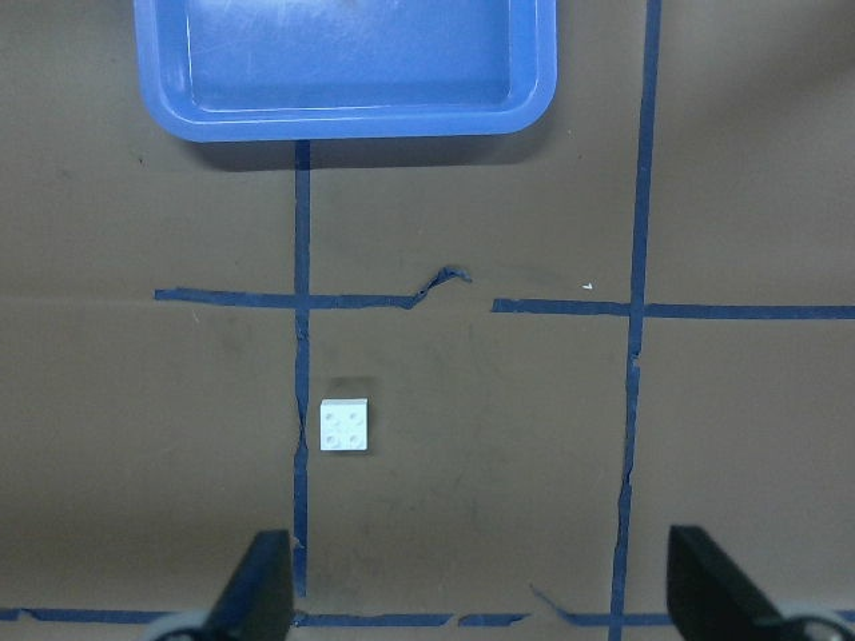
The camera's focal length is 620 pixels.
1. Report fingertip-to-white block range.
About 276 mm.
